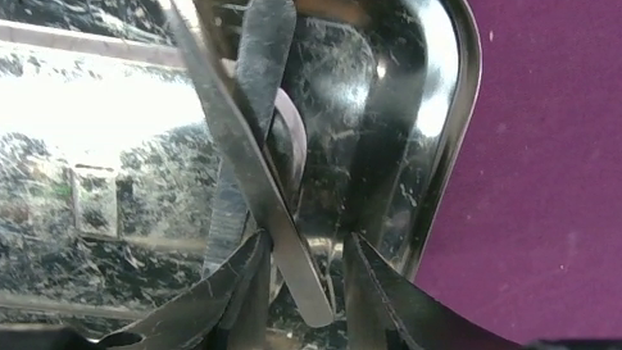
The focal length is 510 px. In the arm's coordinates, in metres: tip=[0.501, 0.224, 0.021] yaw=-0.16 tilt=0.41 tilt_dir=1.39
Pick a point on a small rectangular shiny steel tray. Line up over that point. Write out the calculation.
Small rectangular shiny steel tray: at (55, 157)
Spot straight below the gripper: (304, 244)
Offset right in the image ≈ -0.067 m
Offset up in the image ≈ 0.029 m
Image right, in the arm's axes = (cos(yaw), sin(yaw)) = (cos(-0.16), sin(-0.16)) = (0.987, -0.159)
Image up, in the arm's axes = (-sin(yaw), cos(yaw)) = (0.159, 0.987)
Move = offset right × image right + offset up × image up = -0.067 × (0.987, -0.159) + 0.029 × (0.159, 0.987) = (-0.062, 0.039) m
New position = tip + move = (0.501, 0.224) + (-0.062, 0.039) = (0.439, 0.263) m
Distance to move = √((-0.062)² + 0.039²) = 0.073 m
Already lined up (within 0.02 m)? 0.073 ≥ 0.02, so no
